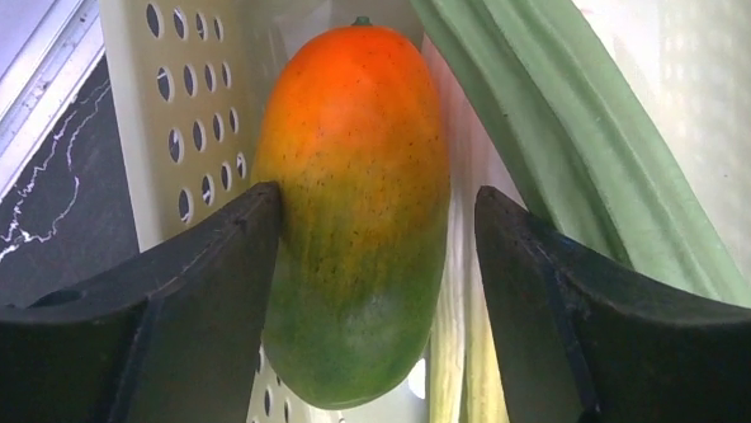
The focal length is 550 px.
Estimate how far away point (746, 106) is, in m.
0.20
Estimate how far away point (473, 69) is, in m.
0.11
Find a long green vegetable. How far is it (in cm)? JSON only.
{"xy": [585, 153], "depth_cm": 10.6}
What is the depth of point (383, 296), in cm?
13.5
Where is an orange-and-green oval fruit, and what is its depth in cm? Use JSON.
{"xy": [354, 158], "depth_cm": 13.2}
